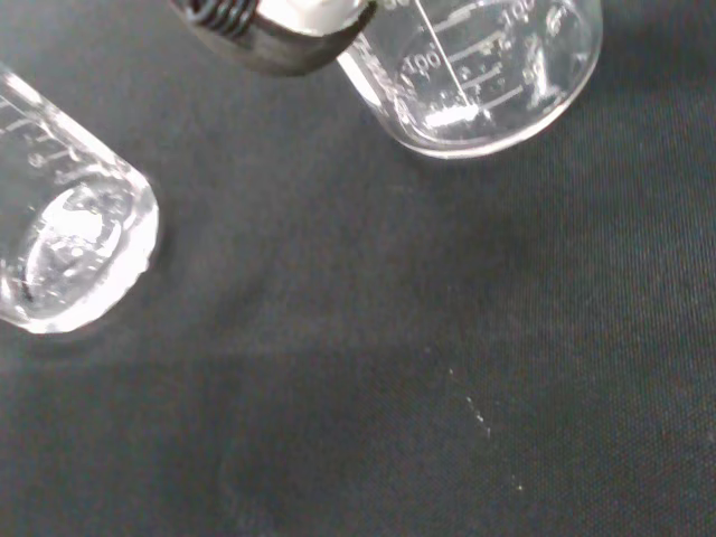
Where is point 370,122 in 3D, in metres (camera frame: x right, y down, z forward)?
(0.003, -0.044, 0.203)

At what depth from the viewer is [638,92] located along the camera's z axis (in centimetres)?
16.6

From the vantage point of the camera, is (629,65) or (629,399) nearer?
(629,399)

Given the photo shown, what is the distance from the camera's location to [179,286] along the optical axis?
20.6cm

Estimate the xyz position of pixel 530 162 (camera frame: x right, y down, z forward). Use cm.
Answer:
(4.2, -2.7, 17.0)

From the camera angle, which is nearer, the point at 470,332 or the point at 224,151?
the point at 470,332

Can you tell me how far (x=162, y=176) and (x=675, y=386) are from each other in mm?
173

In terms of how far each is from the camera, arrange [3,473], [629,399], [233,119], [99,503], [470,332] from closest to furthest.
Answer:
[629,399] → [470,332] → [99,503] → [3,473] → [233,119]

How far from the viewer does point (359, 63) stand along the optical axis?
6.54 inches

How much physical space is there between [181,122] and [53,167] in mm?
53

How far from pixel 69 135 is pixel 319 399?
0.109 meters

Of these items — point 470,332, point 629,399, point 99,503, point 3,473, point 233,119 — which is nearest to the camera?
point 629,399

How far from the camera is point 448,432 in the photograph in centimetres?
14.8

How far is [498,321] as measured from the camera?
0.155 metres

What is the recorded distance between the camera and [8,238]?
0.698ft

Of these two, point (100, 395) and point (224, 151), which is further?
point (224, 151)

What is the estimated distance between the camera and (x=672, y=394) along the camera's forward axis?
0.431 ft

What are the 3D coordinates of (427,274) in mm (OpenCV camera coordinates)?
(17, 1, 169)

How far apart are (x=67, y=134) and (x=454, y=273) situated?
12.0cm

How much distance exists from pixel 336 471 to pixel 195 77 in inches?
6.42

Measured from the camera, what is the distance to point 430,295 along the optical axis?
0.544 ft

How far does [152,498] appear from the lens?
0.572 ft

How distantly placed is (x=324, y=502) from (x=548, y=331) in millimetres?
62
